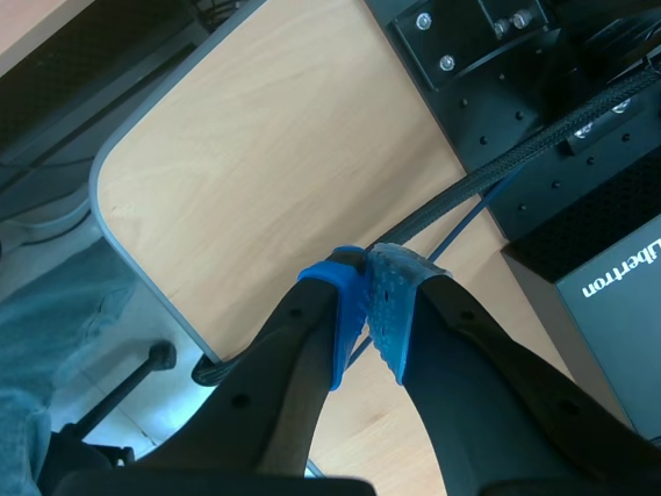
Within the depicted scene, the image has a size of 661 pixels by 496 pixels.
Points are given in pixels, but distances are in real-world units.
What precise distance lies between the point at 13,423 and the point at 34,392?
0.05 m

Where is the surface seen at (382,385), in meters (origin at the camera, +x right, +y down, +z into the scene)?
(0.043, 0.113, 0.376)

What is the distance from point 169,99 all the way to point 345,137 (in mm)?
122

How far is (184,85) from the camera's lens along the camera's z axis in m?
0.30

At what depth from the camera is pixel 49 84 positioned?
44.4 centimetres

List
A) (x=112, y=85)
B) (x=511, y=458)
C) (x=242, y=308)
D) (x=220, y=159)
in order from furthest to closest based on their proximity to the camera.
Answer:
(x=112, y=85) > (x=242, y=308) > (x=220, y=159) > (x=511, y=458)

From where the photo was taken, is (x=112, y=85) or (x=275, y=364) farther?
(x=112, y=85)

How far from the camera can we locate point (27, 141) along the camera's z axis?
0.47 m

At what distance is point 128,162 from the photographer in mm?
311

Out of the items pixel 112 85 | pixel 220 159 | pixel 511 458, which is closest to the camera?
pixel 511 458

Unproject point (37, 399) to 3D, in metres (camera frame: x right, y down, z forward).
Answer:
(-0.410, 0.212, 0.630)

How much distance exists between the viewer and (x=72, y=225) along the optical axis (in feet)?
3.22

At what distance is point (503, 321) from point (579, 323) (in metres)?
0.08

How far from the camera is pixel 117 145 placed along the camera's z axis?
0.31 metres

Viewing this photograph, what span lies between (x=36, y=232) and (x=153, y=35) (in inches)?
28.15

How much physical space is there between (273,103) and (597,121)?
8.69 inches

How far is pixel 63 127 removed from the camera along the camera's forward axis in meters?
0.49

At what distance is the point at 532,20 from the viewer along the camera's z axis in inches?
10.05

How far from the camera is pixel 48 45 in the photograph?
43.0 cm

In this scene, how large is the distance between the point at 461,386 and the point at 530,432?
0.072 ft

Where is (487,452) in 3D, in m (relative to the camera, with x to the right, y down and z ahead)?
(0.028, 0.036, 0.080)

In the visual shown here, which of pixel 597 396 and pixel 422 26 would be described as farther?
pixel 597 396

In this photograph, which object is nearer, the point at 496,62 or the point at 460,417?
the point at 460,417
